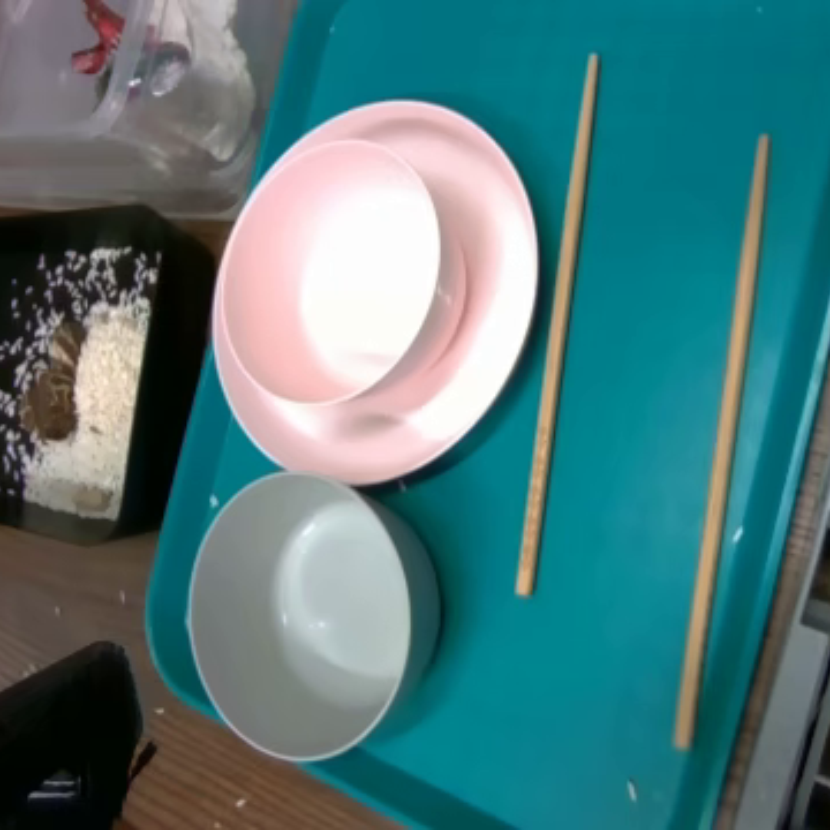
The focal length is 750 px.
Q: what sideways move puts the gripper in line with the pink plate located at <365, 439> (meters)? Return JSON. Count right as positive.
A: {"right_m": -0.060}
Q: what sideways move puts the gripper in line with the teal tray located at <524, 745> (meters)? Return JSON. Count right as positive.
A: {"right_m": 0.014}
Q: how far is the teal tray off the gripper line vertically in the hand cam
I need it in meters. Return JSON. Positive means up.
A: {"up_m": -0.187}
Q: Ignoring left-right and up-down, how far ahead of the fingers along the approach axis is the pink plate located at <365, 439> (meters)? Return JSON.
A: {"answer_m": 0.245}
